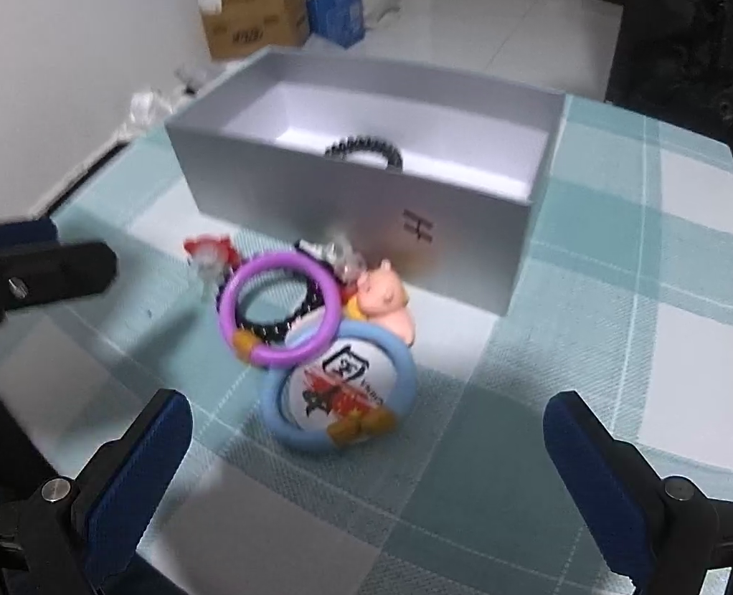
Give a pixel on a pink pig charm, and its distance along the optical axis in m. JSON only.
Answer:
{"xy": [386, 305], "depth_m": 0.173}

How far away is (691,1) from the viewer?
0.868ft

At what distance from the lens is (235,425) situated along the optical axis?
165 millimetres

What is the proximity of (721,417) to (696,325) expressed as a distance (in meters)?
0.048

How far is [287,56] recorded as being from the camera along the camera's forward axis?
0.242m

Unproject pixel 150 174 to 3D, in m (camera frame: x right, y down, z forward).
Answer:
(-0.150, -0.083, 0.273)

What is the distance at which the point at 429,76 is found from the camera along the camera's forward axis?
0.213 meters

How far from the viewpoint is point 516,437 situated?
0.152 meters

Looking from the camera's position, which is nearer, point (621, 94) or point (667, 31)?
point (667, 31)

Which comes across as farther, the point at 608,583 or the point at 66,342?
the point at 66,342

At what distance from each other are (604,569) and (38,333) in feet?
0.939

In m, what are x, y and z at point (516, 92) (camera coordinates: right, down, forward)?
(0.076, -0.102, 0.196)

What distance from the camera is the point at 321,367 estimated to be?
16.9 centimetres

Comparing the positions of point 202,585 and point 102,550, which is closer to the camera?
point 102,550

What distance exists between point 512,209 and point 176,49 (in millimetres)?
1241

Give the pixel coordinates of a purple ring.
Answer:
(279,308)

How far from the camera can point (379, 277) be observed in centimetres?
17.6

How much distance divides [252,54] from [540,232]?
1117 mm

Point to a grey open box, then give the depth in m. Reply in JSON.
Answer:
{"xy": [360, 193], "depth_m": 0.169}

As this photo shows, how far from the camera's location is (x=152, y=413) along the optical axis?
3.51 inches

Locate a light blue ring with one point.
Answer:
(338,394)
